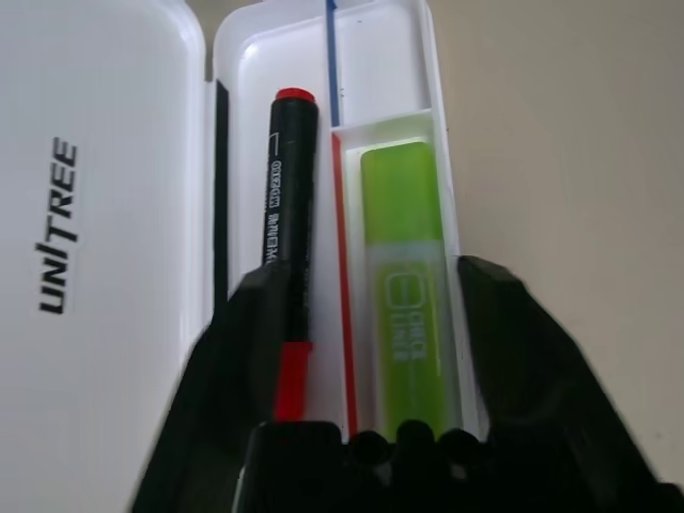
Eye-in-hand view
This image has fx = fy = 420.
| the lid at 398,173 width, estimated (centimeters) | 2.5 |
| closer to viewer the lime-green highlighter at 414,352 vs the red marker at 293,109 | lime-green highlighter |
